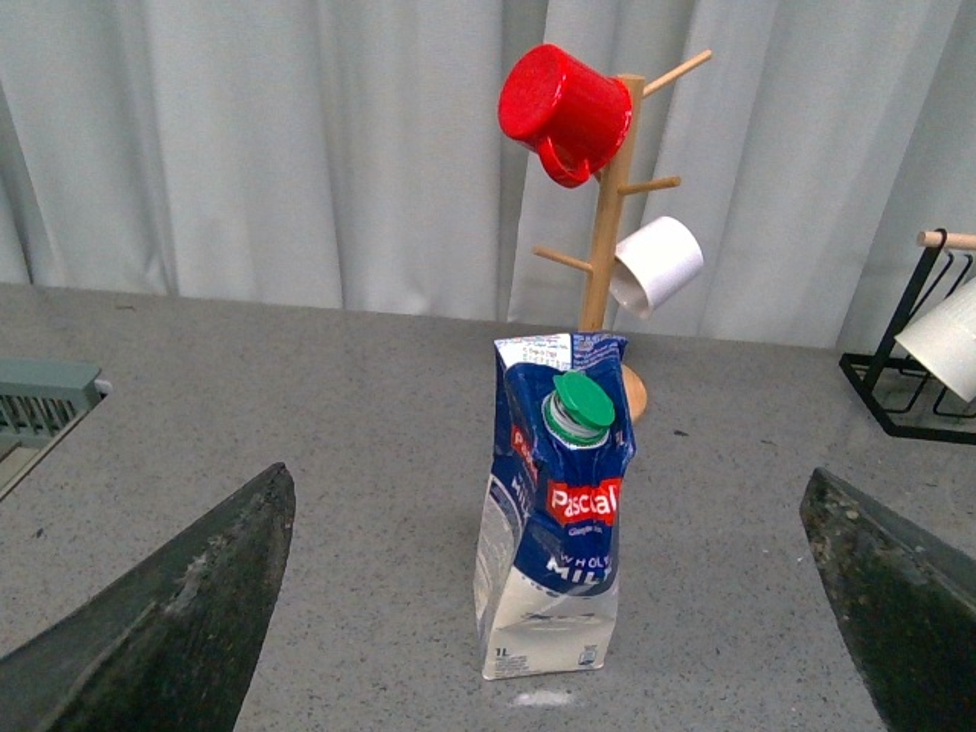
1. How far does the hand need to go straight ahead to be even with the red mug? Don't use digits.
Thirty-six centimetres
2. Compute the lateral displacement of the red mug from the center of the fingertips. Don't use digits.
Right: four centimetres
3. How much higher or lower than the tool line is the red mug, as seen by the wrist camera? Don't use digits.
Up: two centimetres
